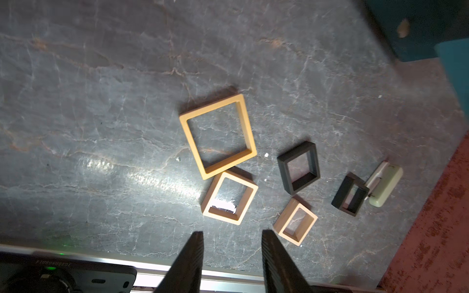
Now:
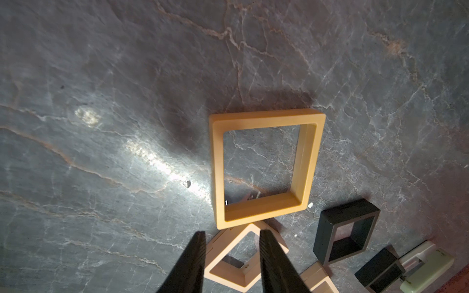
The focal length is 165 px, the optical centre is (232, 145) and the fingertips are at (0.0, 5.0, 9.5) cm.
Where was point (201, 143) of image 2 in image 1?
[179, 132]
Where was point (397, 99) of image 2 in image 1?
[295, 69]
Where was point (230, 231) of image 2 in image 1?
[213, 182]
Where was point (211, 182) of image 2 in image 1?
[192, 154]
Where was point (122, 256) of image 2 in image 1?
[153, 217]
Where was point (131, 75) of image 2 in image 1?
[132, 107]
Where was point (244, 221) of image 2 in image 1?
[218, 171]
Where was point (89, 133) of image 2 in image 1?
[118, 143]
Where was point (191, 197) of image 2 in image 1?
[183, 167]
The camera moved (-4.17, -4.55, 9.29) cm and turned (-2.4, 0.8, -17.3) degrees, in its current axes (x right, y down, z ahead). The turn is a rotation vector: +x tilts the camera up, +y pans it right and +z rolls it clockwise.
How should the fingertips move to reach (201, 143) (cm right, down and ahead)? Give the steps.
Match in image 1: (179, 132)
Lens distortion: small
Without the rotation = (179, 132) rotated by (2.4, -0.8, 17.3) degrees = (184, 109)
Shift in y = 109 - 143 = -34 px
Pixels from centre = 109 - 145 = -36 px
Depth = (focal length * move down - pixels from centre * move ahead) / shift = (165 * (-4.55) - (-36) * 9.29) / (-34) = (-750.75 - (-334.44)) / (-34) = -416.31 / (-34) = 12.2 cm
Right of the camera = (x - centre x) * depth / focal length = (201 - 232) * 12.2 / 165 = -2.3 cm
Down from the camera = (y - centre y) * depth / focal length = (143 - 145) * 12.2 / 165 = -0.1 cm
Offset = (right, down, depth) - fingertips = (-2.3, -0.1, 12.2) - (0.0, 5.0, 9.5) = (-2.3, -5.1, 2.7) cm
Would the fingertips close on that exact spot? no
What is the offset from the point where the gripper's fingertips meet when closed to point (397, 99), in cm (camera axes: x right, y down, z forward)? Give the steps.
Match in image 1: (295, 69)
Lens distortion: small
Without the rotation = (295, 69) rotated by (2.4, -0.8, 17.3) degrees = (314, 83)
Shift in x = 314 - 397 = -83 px
Pixels from centre = 314 - 232 = 82 px
Depth = (focal length * move right - pixels from centre * move ahead) / shift = (165 * (-4.17) - 82 * 9.29) / (-83) = (-688.05 - 761.78) / (-83) = -1449.83 / (-83) = 17.5 cm
Right of the camera ~ 17.6 cm
Down from the camera ~ -4.6 cm
Offset = (right, down, depth) - fingertips = (17.6, -4.6, 17.5) - (0.0, 5.0, 9.5) = (17.6, -9.6, 8.0) cm
Would the fingertips close on that exact spot? no
